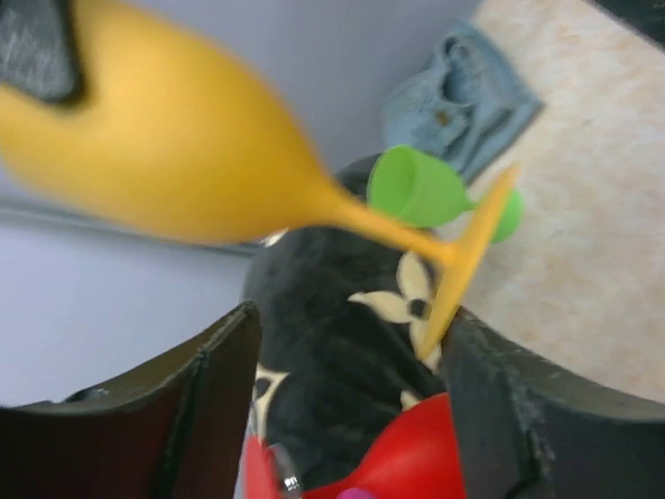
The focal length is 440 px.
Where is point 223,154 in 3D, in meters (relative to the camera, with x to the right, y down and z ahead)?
(-0.034, -0.029, 0.137)

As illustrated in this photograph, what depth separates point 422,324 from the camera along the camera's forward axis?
1.734 feet

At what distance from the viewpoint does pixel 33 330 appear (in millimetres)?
679

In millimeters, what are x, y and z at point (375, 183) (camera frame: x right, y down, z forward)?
(48, -75, 496)

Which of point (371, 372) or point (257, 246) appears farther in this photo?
point (257, 246)

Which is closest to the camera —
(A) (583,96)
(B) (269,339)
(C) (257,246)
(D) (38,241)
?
(A) (583,96)

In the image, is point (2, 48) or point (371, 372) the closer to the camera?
point (2, 48)

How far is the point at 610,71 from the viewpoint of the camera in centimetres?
44.3

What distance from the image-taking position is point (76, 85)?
0.135 meters

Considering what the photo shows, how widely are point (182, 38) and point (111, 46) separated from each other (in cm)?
2.2

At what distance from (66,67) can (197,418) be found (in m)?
0.112

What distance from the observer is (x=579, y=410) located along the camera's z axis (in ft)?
0.195

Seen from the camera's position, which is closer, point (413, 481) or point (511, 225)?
point (413, 481)

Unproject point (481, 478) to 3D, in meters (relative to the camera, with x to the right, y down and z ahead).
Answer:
(0.035, 0.054, 0.100)

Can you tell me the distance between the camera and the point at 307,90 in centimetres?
71.9

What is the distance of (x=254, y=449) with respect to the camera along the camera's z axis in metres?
0.220

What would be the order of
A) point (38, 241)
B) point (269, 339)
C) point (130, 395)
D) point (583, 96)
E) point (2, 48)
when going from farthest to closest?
point (38, 241)
point (269, 339)
point (583, 96)
point (2, 48)
point (130, 395)

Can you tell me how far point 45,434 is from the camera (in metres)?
0.047

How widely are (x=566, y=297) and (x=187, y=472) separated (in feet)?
1.476

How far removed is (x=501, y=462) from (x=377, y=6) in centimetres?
67.0

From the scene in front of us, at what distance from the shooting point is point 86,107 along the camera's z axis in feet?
0.457

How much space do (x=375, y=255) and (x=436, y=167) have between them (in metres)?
0.160
